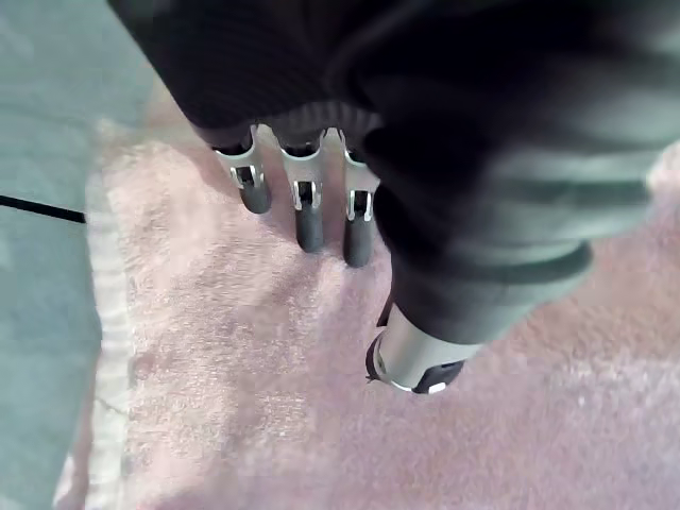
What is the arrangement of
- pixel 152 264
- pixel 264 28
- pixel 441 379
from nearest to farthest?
pixel 264 28 → pixel 441 379 → pixel 152 264

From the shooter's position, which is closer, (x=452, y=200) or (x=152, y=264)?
(x=452, y=200)

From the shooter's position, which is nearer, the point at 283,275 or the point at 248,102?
the point at 248,102

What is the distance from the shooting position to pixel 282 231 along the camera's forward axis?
20.4 cm

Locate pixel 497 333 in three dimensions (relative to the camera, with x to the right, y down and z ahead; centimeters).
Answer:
(4.1, 1.9, 9.0)

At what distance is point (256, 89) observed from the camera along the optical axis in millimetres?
81

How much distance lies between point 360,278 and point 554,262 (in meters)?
0.133

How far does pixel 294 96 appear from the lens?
7.9cm

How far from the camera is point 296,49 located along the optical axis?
0.068 metres

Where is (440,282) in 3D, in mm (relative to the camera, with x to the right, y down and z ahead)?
(23, 4, 79)

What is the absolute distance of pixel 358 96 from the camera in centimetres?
6.6

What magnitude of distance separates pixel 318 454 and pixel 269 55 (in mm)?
203

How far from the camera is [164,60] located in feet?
0.271

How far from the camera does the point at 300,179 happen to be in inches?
6.22

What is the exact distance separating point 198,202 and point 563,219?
194 millimetres

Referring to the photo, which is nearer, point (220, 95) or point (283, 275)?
point (220, 95)

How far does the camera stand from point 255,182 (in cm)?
16.6

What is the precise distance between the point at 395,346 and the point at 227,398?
14.2cm

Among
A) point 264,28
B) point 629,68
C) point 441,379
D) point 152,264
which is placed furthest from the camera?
point 152,264

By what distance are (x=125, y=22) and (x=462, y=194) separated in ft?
0.293

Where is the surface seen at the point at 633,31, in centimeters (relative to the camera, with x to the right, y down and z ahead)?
(3.9, -3.2, 4.3)

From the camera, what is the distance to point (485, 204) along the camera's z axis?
6.2 centimetres

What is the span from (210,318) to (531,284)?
6.99 inches
